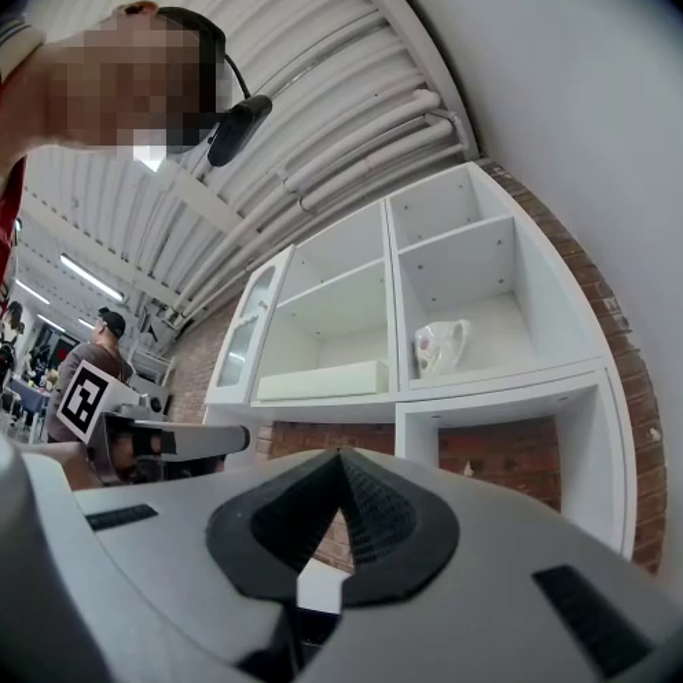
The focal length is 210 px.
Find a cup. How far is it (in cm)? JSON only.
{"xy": [441, 349], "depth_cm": 29.1}
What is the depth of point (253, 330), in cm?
65.2
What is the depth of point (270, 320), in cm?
64.0
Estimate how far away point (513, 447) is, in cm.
37.1
